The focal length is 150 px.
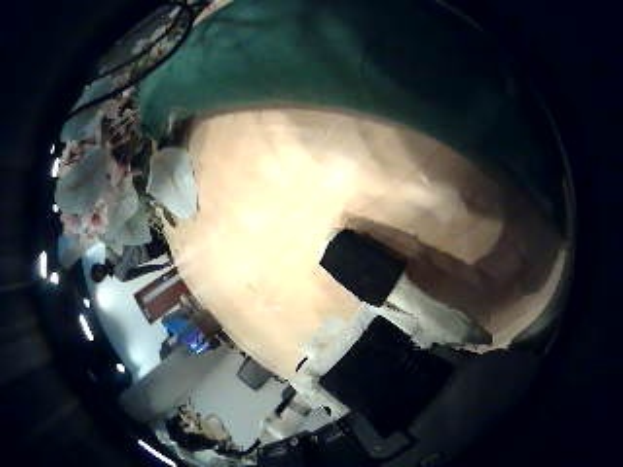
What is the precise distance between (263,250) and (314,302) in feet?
0.153

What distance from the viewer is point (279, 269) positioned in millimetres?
91

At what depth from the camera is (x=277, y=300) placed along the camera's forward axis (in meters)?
0.112

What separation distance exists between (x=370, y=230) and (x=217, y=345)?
5.612 ft

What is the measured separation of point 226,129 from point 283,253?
80mm

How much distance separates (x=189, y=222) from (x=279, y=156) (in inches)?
6.73

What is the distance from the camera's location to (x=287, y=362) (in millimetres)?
225

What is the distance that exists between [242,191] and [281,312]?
0.104 metres

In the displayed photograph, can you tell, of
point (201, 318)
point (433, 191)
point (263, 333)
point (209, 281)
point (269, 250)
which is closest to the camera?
point (433, 191)

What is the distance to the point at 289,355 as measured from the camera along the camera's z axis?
185 millimetres

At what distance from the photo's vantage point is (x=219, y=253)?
136 millimetres

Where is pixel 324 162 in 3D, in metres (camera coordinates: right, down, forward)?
(0.006, -0.025, 0.051)

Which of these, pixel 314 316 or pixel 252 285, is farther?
pixel 252 285

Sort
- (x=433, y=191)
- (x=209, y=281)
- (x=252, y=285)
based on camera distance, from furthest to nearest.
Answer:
(x=209, y=281)
(x=252, y=285)
(x=433, y=191)

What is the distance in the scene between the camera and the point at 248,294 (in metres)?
0.140

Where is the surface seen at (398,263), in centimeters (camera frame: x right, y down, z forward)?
(3.3, 1.2, 4.7)

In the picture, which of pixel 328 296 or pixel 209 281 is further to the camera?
pixel 209 281

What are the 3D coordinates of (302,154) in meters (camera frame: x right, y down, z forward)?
(-0.002, -0.029, 0.053)

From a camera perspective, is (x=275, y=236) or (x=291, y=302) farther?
(x=291, y=302)

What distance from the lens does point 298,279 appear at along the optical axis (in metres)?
0.085

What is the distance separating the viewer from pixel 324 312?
0.088 m

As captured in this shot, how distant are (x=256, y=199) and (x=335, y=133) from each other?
2.04 inches

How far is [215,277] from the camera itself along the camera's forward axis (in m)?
0.185
